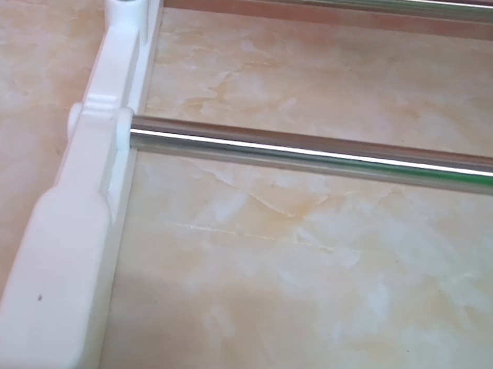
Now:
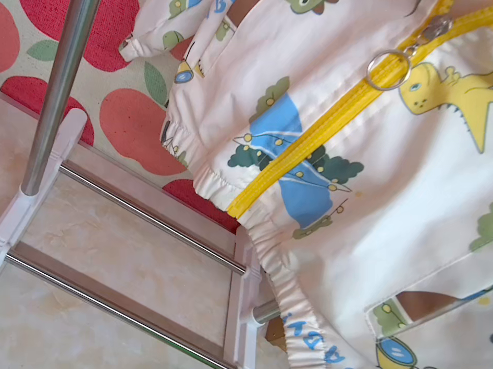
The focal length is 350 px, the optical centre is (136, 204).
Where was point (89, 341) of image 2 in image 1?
[393, 272]
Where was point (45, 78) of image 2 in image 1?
out of view
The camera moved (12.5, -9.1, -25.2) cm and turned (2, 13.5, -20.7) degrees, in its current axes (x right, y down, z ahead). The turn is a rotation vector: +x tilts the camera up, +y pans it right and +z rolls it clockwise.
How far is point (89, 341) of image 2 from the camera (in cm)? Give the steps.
Same point in image 1: (393, 272)
Lens distortion: small, but non-square pixels can throw off triangulation
Depth: about 44.8 cm
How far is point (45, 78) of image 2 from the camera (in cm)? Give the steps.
Same point in image 1: out of view, so can't triangulate
Depth: about 57.2 cm
